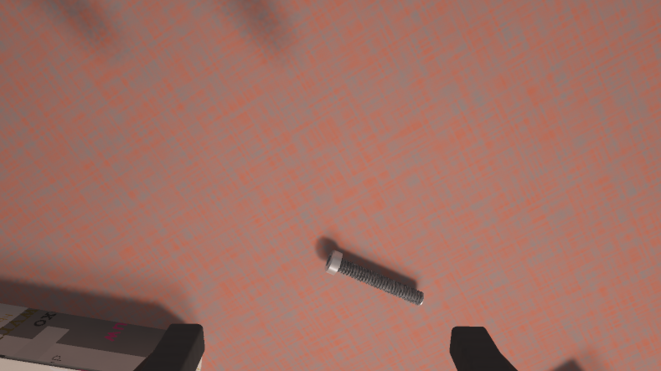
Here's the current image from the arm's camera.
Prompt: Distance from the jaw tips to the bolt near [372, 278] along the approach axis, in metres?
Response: 0.094 m

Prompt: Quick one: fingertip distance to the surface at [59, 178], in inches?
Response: 7.1 in

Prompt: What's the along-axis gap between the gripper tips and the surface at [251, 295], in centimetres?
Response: 10.4 cm

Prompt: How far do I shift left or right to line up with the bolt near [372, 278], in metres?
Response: 0.024 m to the right

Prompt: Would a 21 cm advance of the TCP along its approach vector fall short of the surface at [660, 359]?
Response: nope

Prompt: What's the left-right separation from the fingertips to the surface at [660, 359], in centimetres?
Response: 19.3 cm to the right

